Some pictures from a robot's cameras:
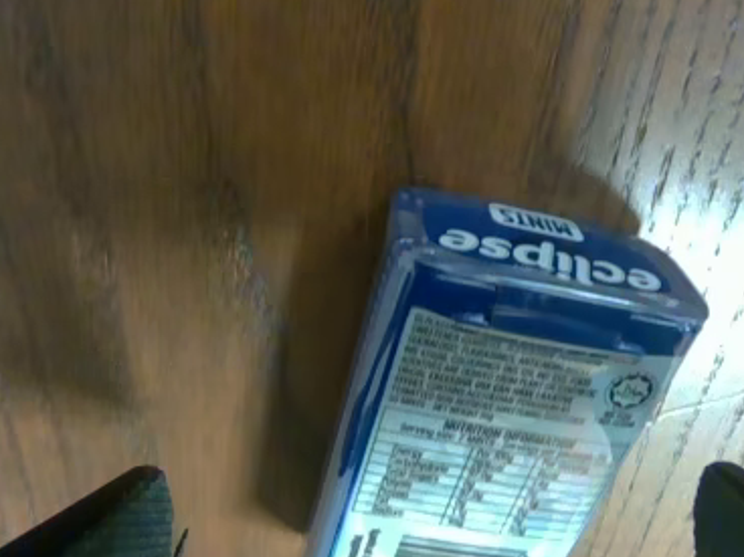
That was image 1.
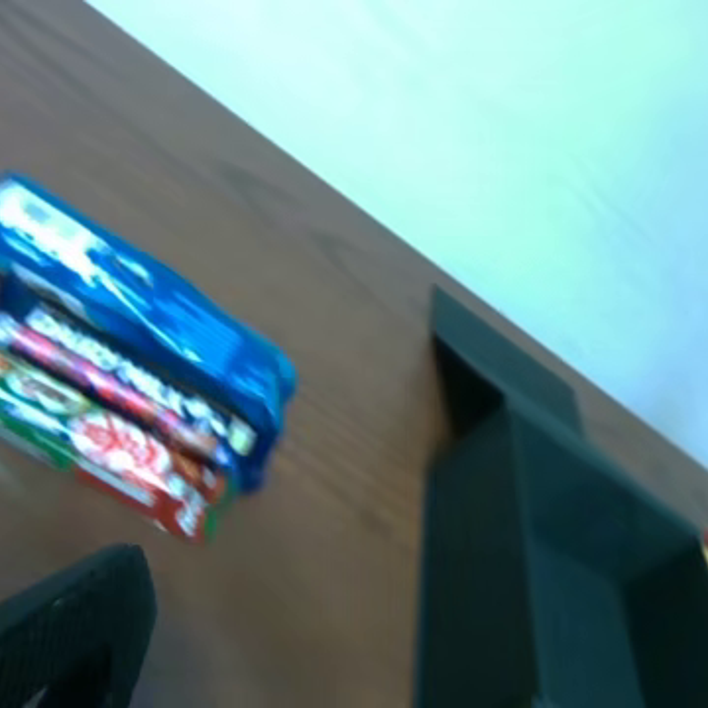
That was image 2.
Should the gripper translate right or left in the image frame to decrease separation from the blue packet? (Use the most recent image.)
left
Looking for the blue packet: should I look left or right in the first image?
right
